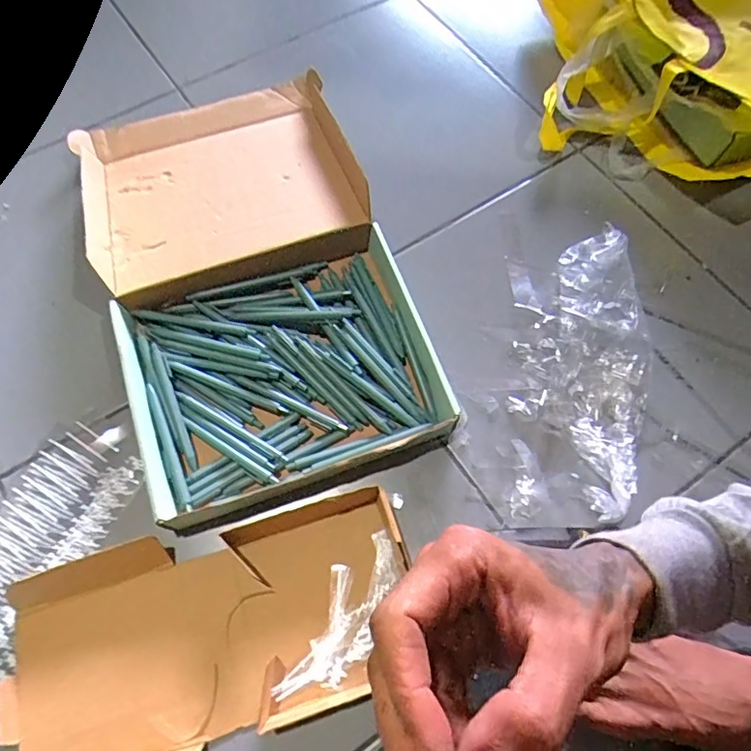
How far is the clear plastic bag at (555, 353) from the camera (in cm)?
57.5
